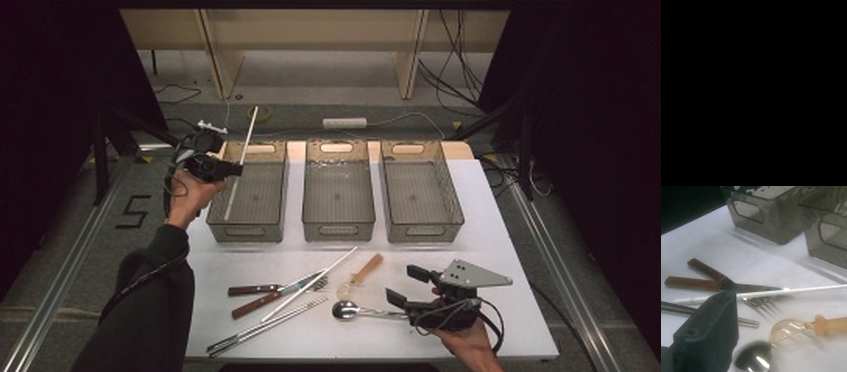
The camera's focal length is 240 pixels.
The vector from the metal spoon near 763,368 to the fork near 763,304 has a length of 9.1cm.
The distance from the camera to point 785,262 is 34.3cm.
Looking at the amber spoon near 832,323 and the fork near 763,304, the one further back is the fork.
